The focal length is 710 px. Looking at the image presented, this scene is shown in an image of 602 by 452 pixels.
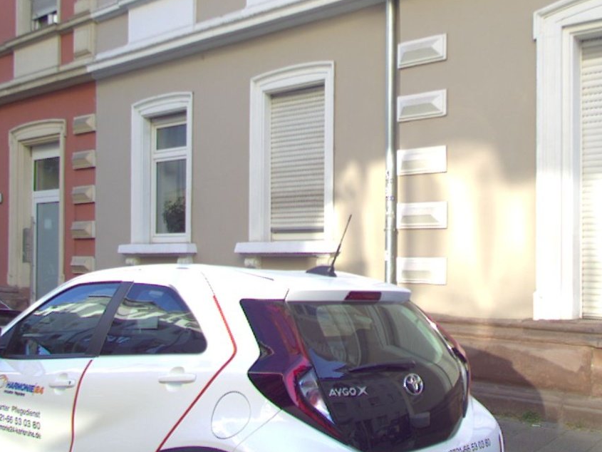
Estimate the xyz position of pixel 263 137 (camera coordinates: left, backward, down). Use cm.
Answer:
(45, -874, -105)

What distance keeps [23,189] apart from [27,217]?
48cm

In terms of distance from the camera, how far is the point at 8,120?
1271 centimetres

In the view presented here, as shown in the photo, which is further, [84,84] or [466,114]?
[84,84]

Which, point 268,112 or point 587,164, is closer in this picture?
point 587,164

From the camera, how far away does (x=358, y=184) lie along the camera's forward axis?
25.5 ft

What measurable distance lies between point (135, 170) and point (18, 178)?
3357 millimetres

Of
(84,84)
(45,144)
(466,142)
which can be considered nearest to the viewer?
(466,142)

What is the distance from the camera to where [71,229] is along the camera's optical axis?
11135 mm

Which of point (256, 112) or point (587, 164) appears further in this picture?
point (256, 112)

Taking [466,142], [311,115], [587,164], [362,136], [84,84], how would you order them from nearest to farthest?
[587,164] → [466,142] → [362,136] → [311,115] → [84,84]

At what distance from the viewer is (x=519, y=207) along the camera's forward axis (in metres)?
6.35

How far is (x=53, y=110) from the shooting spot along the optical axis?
38.6 ft

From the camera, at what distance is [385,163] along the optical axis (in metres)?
7.55

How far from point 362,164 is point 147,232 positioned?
3.89 metres

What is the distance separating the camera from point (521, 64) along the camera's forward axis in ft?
20.8

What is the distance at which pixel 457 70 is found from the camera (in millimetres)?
6798

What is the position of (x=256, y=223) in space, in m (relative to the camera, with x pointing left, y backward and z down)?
(0.55, -8.73, -0.03)

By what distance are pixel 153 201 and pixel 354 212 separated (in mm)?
3782

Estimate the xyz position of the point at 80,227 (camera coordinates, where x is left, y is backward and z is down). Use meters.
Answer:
(3.39, -11.01, 0.02)

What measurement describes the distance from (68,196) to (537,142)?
25.5 feet

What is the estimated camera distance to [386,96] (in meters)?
7.58

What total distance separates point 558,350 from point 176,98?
6.06 metres
